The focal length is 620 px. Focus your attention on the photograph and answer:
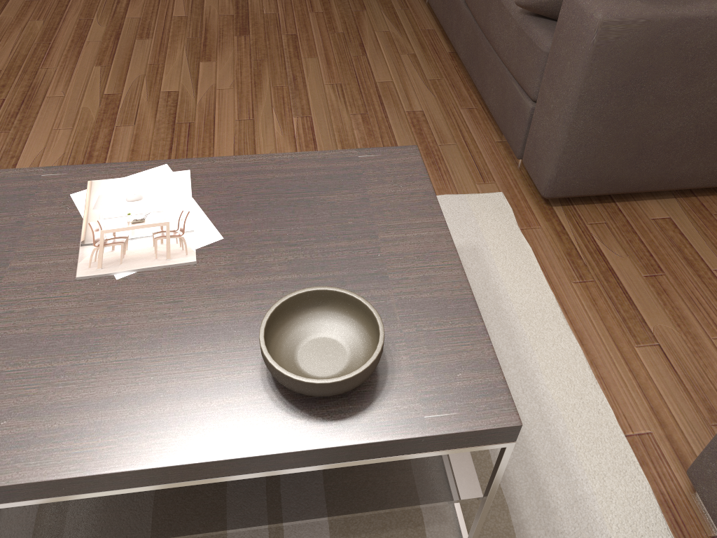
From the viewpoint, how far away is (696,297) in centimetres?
206

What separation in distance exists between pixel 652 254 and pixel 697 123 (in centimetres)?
48

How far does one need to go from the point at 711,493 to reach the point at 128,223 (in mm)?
1485

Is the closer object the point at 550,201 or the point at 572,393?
the point at 572,393

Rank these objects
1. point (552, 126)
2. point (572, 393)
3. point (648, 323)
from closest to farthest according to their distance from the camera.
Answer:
point (572, 393) < point (648, 323) < point (552, 126)

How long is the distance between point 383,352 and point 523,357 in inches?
32.7

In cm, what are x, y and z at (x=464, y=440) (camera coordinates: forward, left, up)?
(107, -18, -30)

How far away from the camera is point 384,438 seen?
1030 mm

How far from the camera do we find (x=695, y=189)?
8.18 ft

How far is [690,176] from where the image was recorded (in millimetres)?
2330

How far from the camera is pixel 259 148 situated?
2612 mm

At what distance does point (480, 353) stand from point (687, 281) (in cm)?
131

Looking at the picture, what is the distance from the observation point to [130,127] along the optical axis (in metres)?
2.70

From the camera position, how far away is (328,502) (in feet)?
4.10

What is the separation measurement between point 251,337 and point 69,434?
0.34 metres

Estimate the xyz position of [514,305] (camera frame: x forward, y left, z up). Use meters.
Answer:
(2.01, -0.51, -0.12)

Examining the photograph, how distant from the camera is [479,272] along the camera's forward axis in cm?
211

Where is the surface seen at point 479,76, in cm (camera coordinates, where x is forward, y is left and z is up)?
(286, -56, 89)

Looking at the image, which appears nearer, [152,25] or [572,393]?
[572,393]

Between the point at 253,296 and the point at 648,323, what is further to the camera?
the point at 648,323

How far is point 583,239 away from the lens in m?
2.26

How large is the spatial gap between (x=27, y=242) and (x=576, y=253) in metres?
1.72

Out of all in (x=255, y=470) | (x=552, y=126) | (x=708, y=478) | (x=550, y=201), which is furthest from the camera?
(x=550, y=201)
